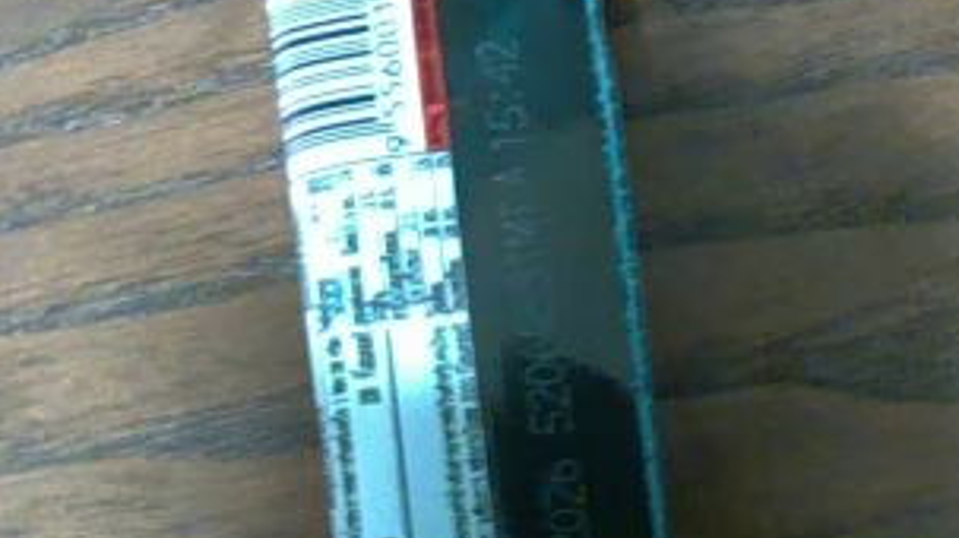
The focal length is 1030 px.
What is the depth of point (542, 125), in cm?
8.5
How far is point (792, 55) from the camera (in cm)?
10.4
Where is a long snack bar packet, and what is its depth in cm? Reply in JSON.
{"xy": [447, 106], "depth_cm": 8.5}
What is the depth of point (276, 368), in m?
0.11
